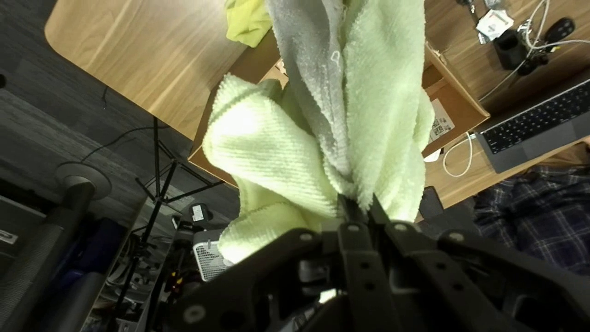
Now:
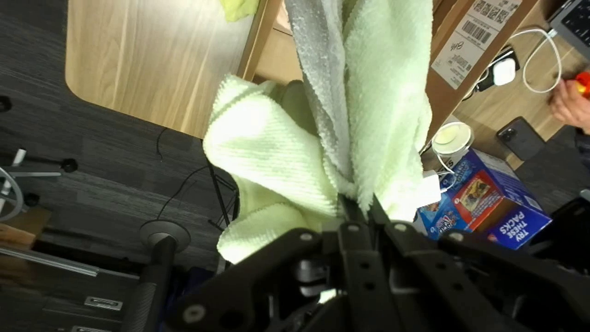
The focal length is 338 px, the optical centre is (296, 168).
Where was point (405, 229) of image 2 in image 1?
on the gripper
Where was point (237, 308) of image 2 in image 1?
on the gripper
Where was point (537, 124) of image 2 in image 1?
[442, 195]
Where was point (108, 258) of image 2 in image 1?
[11, 186]
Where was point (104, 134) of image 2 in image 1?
[49, 62]
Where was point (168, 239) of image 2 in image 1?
[86, 184]
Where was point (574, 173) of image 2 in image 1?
[461, 226]
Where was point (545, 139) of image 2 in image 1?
[445, 207]
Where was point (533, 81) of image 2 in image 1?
[449, 164]
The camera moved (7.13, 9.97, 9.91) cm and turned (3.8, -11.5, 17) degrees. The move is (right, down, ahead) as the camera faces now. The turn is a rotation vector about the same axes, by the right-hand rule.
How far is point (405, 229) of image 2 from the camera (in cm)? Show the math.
Match in image 1: it moves with the camera, so can't triangulate
Estimated depth ≈ 12.7 cm
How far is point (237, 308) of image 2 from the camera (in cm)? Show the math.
Match in image 1: it moves with the camera, so can't triangulate
Estimated depth ≈ 8.8 cm
